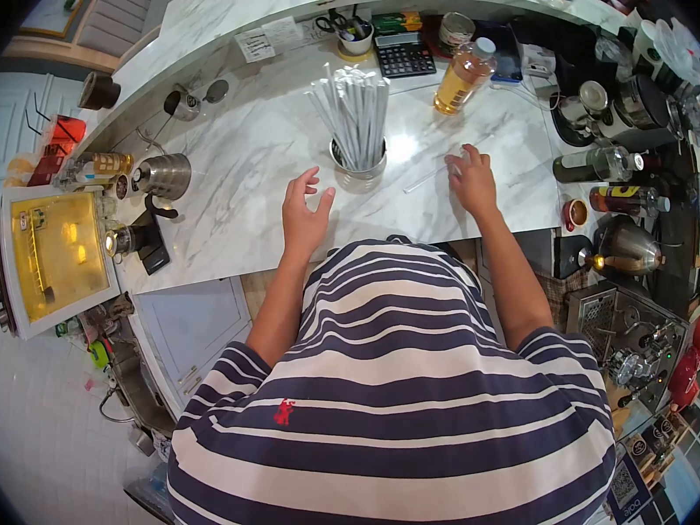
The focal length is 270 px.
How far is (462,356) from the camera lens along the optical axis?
0.212m

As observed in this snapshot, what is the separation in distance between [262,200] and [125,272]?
2.048 feet

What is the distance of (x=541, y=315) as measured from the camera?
12.16 inches

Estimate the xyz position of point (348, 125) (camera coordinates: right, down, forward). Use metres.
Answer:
(-0.004, -0.235, 0.421)

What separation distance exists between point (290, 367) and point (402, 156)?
1.609 feet

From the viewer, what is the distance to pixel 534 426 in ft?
0.462

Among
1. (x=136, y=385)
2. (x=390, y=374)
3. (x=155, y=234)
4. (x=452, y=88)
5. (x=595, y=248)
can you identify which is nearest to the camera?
(x=390, y=374)

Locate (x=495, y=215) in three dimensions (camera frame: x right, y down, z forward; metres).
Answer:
(0.263, -0.087, 0.432)

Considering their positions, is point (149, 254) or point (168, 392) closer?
point (149, 254)

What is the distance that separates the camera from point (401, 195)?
571 millimetres

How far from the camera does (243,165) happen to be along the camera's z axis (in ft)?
1.955

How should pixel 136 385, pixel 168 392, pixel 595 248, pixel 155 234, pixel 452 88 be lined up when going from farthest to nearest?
pixel 136 385 > pixel 168 392 > pixel 155 234 > pixel 595 248 > pixel 452 88

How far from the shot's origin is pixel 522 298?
0.331 metres

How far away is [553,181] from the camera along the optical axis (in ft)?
1.665

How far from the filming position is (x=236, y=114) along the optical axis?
57.1 centimetres

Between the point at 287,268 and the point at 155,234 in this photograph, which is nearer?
the point at 287,268

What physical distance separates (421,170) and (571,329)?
0.550 metres

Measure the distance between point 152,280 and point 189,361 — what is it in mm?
431

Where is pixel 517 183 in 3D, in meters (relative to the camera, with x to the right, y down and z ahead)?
(0.391, -0.190, 0.524)

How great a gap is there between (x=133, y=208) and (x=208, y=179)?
0.318 meters

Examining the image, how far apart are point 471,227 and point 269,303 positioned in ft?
1.480

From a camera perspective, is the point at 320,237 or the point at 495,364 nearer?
the point at 495,364

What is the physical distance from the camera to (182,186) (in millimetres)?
607
